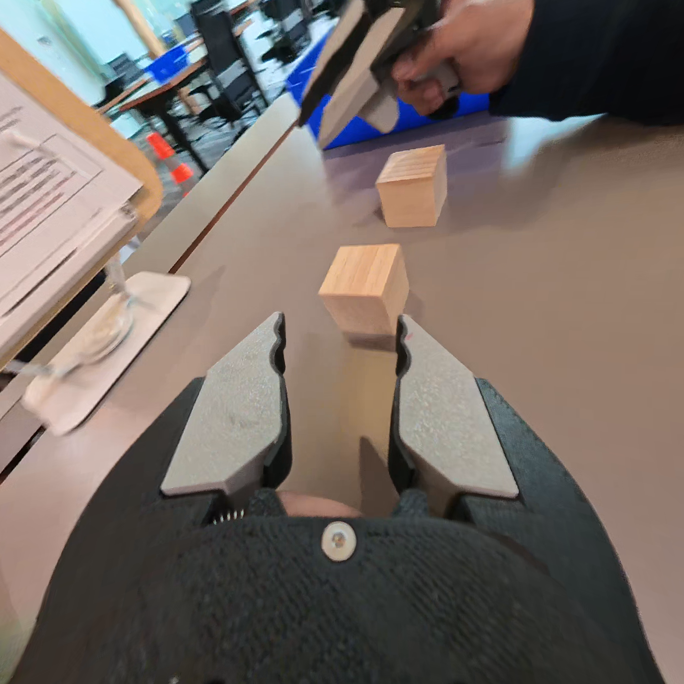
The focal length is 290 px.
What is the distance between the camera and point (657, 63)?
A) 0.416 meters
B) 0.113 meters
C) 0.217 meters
C
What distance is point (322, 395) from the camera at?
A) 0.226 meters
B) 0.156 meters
A
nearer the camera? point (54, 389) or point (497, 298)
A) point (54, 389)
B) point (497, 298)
B
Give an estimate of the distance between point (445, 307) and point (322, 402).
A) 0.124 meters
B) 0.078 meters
A
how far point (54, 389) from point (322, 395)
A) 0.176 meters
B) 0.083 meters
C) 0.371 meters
C
